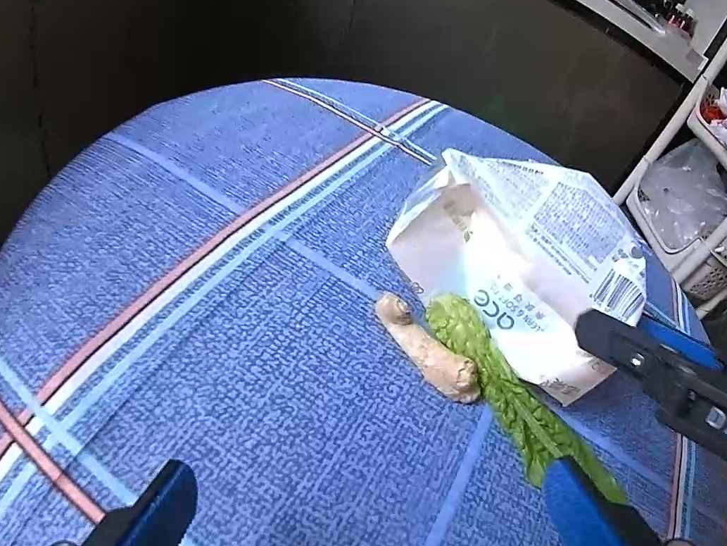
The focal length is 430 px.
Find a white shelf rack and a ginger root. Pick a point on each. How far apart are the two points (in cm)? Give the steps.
White shelf rack: at (706, 269), depth: about 74.0 cm
Ginger root: at (452, 374), depth: about 20.5 cm
Gap in the image plane: about 71.9 cm
Depth gap = 74.0 - 20.5 = 53.5 cm
Total distance = sqrt(gap in the image plane^2 + depth gap^2) = sqrt(71.9^2 + 53.5^2) = 89.6 cm
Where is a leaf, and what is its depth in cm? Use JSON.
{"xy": [538, 431], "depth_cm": 21.0}
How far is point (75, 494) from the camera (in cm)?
13.1
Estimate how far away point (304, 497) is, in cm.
16.4
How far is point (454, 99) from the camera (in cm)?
99.2
